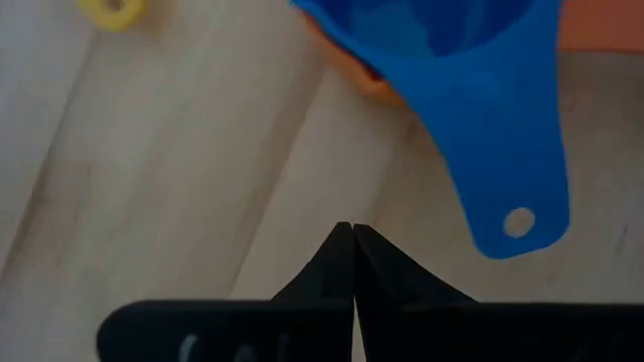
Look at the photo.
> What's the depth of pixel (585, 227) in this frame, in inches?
It's roughly 5.4 inches from the lens.
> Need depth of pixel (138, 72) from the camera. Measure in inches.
The depth is 7.1 inches.
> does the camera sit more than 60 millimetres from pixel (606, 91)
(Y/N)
Y.
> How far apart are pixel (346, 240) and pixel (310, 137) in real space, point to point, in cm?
Somewhere around 8.3 centimetres.
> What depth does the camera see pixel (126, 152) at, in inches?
7.1 inches or so.
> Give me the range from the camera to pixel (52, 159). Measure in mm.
Depth: 190 millimetres.
